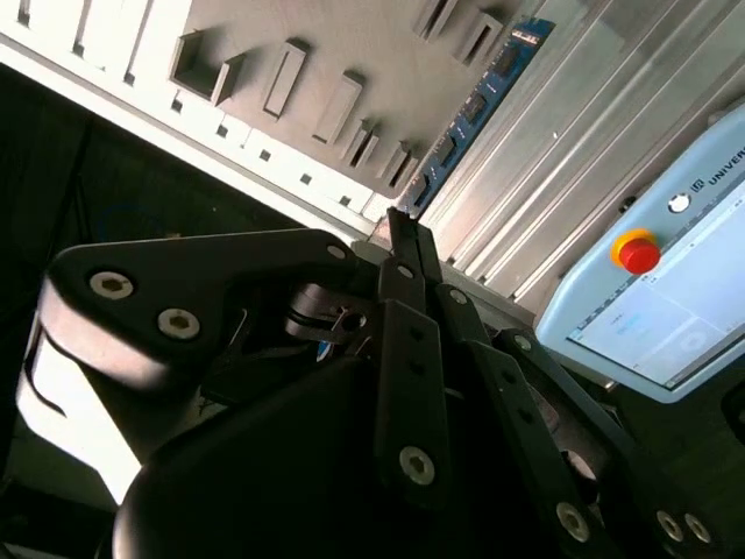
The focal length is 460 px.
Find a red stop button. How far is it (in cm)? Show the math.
Location: (640, 255)
Opposite edges: (626, 242), (652, 268)
Span in the image = √((652 − 626)² + (268 − 242)²) = 37 px
Real span ≈ 3.0 cm
Distance from the camera = focal length × real span / span in the image = 460 × 3.0 / 37 = 37.3 cm
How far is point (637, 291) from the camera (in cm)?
42.0
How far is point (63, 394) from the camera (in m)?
0.08
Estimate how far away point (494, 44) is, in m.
0.33
